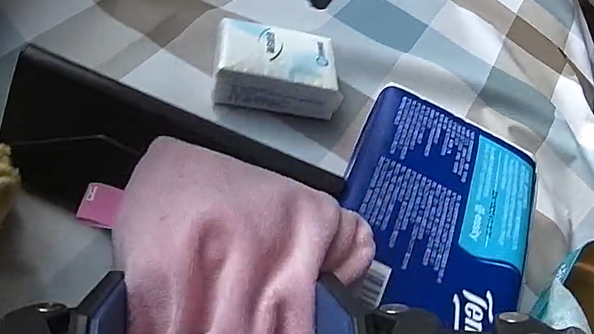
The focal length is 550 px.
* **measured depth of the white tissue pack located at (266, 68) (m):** 0.312
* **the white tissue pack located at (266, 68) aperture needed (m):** 0.072
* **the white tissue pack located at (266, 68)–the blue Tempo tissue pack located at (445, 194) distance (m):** 0.128
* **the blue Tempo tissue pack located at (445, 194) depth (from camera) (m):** 0.233
